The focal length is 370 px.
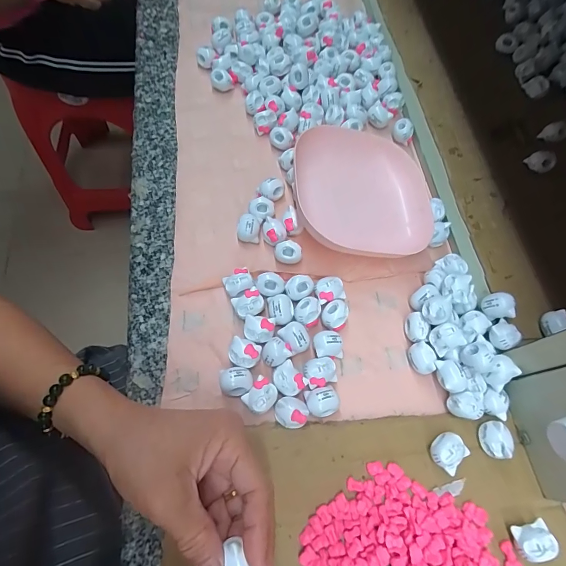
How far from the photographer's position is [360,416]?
297 millimetres

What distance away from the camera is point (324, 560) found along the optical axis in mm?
248

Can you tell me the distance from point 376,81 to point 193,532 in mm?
464

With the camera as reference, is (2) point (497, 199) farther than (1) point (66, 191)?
No

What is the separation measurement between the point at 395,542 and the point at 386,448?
0.058m

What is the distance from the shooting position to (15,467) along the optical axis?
0.846 feet

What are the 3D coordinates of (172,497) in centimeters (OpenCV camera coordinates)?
(-6.1, 11.9, 20.4)

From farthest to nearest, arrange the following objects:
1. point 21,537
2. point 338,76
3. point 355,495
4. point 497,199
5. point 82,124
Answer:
point 82,124 → point 338,76 → point 497,199 → point 355,495 → point 21,537

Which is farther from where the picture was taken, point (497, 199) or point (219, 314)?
point (497, 199)

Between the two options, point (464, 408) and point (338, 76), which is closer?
point (464, 408)

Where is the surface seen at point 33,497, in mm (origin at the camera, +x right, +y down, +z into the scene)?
(-164, 141, 243)

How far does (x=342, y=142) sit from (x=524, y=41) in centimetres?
30.9

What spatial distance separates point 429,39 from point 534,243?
1.006 feet

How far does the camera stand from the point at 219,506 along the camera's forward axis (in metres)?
0.249

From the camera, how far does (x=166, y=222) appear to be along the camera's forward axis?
1.183ft

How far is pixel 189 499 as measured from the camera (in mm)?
209

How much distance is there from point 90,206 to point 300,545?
1151 mm

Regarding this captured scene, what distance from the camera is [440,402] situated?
11.87 inches

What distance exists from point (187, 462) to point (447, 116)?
430 millimetres

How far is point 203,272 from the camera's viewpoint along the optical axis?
33.9 cm

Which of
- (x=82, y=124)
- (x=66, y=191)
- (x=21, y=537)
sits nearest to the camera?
(x=21, y=537)

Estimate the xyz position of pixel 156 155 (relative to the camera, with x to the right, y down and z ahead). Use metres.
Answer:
(-0.135, -0.136, 0.394)

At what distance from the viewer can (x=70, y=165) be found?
4.665 ft
